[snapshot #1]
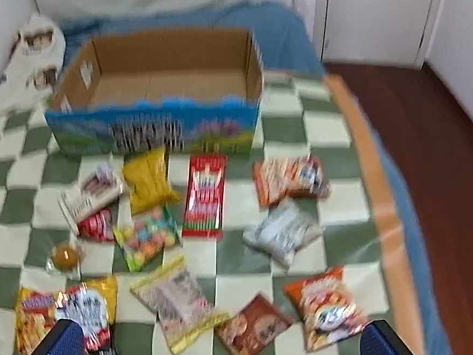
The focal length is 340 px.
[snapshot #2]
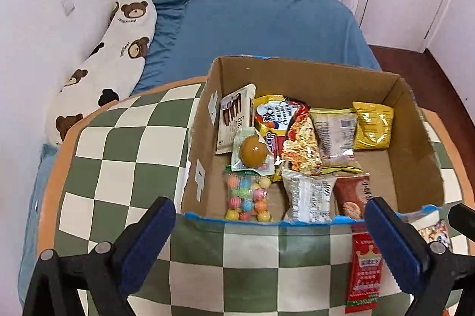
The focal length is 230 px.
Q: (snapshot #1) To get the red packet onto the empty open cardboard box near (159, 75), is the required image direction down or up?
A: up
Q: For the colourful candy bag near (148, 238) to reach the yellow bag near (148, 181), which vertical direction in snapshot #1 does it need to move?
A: up
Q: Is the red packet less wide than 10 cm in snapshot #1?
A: yes
